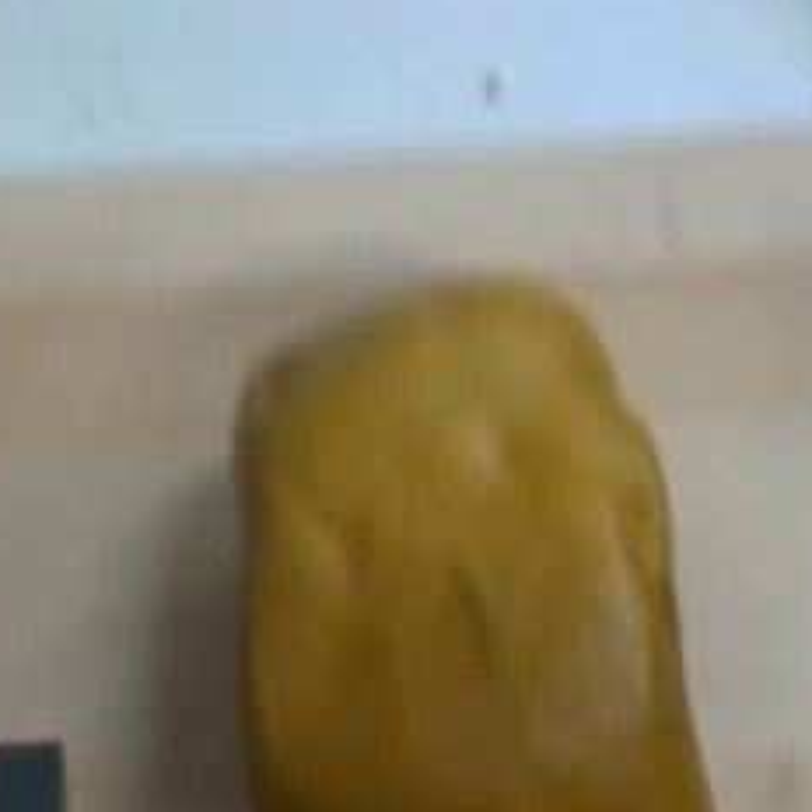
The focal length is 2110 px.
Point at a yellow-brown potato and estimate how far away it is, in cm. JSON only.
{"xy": [481, 635], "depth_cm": 23.7}
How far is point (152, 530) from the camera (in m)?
0.307
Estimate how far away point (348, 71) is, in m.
0.347
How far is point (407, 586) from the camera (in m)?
0.240
